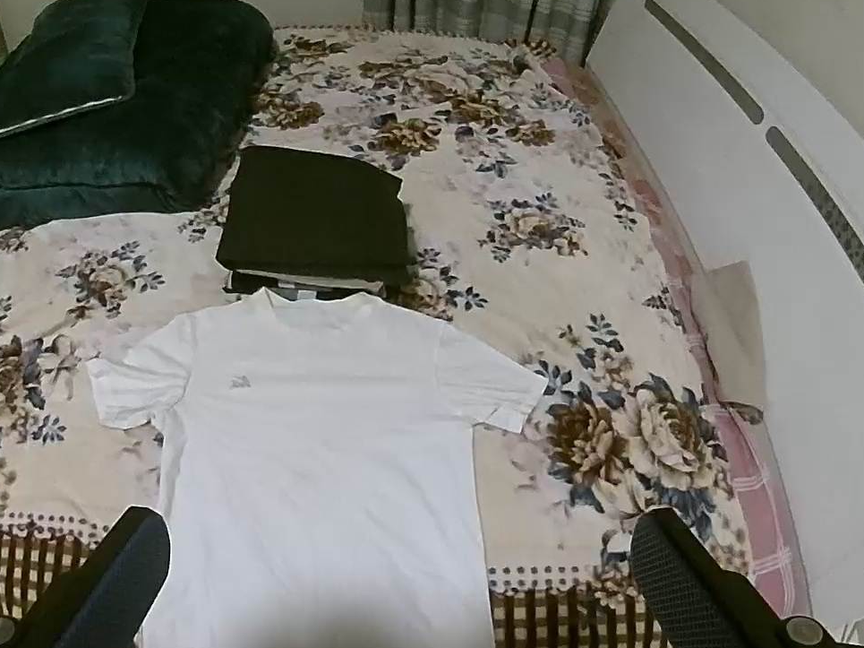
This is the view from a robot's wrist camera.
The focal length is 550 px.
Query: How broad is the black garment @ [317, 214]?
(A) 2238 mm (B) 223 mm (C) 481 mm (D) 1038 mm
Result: B
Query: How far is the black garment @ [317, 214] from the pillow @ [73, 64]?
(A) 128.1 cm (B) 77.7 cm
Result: B
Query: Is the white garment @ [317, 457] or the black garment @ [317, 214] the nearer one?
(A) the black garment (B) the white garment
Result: B
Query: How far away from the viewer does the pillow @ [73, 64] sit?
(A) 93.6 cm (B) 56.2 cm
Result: A
